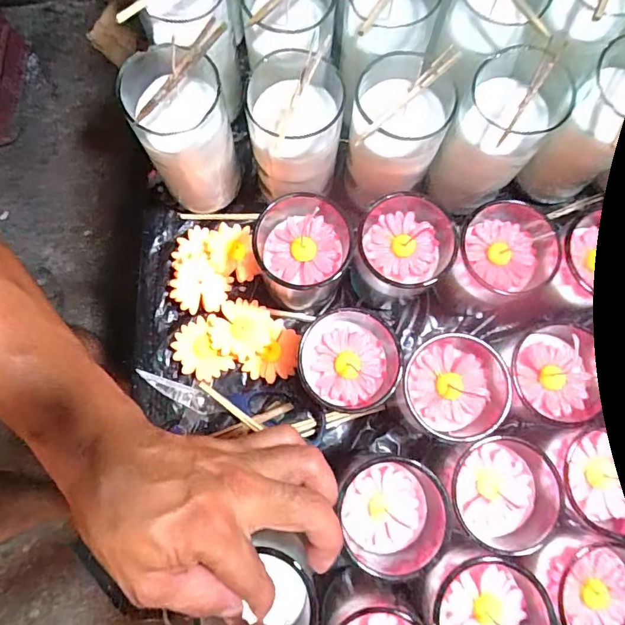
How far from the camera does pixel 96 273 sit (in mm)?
1176

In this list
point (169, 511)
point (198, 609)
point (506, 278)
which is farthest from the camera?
point (506, 278)

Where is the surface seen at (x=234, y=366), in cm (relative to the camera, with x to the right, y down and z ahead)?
(-6.7, 4.6, 38.6)

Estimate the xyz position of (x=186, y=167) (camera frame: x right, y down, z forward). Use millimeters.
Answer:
(-93, -107, 335)

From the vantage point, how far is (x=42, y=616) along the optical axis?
39.22 inches

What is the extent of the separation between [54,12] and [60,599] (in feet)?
5.016

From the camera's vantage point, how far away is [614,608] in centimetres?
29.6

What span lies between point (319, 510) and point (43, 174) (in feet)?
4.129

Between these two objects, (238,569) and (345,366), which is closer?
(238,569)

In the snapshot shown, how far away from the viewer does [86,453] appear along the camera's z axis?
24.1cm

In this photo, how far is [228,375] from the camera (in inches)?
15.43

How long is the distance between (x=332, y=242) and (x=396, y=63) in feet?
0.432

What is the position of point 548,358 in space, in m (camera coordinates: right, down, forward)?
(0.169, 0.033, 0.326)

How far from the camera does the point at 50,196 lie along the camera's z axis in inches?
46.05

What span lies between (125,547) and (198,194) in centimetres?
26.6

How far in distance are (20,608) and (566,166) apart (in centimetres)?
130.2

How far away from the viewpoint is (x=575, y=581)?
29.8 cm

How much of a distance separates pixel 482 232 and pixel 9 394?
32.9 centimetres

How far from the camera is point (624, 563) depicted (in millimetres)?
302

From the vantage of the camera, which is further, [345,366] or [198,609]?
[345,366]

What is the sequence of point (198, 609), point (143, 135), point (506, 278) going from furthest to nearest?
point (506, 278)
point (143, 135)
point (198, 609)

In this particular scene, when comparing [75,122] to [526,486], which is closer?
[526,486]

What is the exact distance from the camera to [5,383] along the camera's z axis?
245mm
